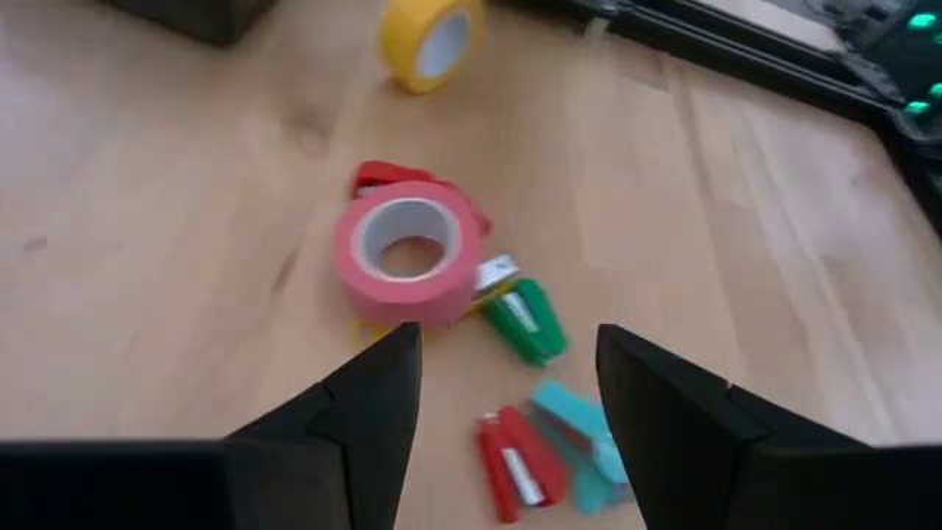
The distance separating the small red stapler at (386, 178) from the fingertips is 0.14 m.
